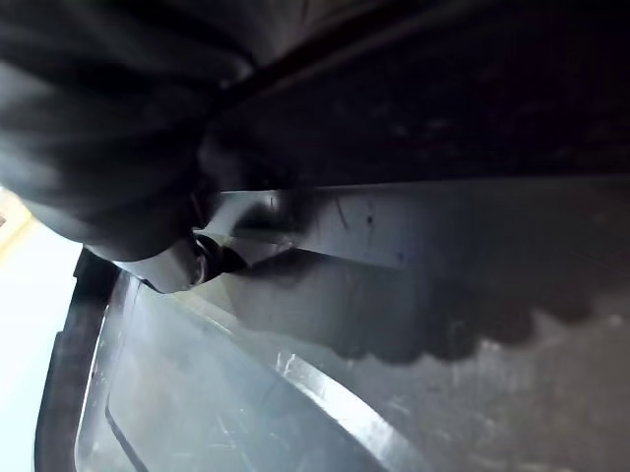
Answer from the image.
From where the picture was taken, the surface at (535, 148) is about 70 mm away.
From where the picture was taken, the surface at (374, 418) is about 78 mm away.
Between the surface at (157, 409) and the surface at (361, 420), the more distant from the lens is the surface at (157, 409).
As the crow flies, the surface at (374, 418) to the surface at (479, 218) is 54 mm.
